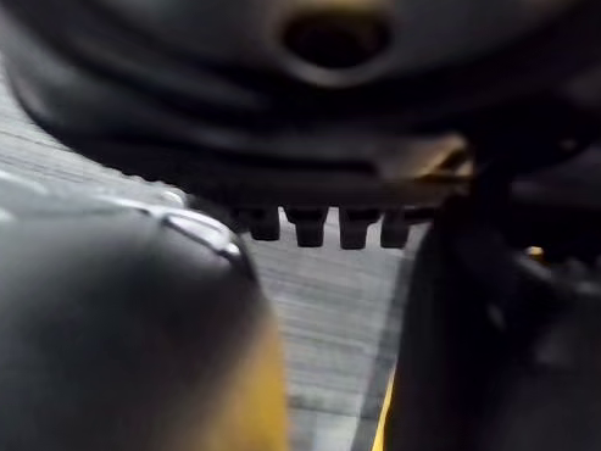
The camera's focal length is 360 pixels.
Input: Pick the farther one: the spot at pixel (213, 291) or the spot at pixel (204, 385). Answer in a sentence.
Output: Of the spot at pixel (213, 291) and the spot at pixel (204, 385), the more remote from the camera is the spot at pixel (213, 291).
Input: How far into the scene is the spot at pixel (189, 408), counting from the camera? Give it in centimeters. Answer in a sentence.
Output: The spot at pixel (189, 408) lies at roughly 6.7cm from the camera.
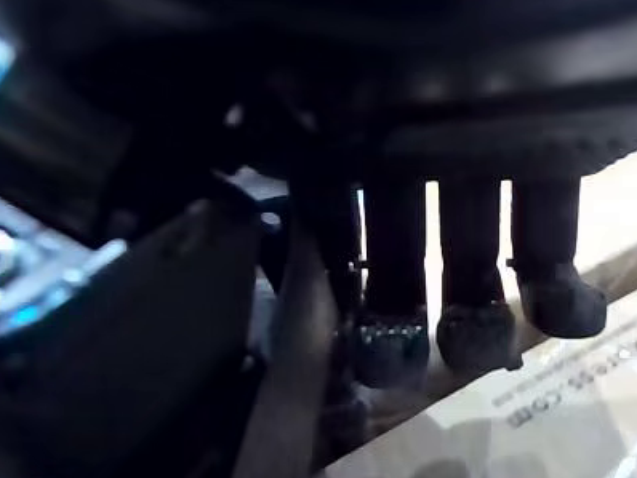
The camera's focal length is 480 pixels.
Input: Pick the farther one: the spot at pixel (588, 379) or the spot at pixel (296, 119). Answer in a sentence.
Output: Of the spot at pixel (588, 379) and the spot at pixel (296, 119), the more remote from the camera is the spot at pixel (588, 379).
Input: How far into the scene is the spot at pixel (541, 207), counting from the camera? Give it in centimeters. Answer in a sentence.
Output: The spot at pixel (541, 207) lies at roughly 9.8cm from the camera.
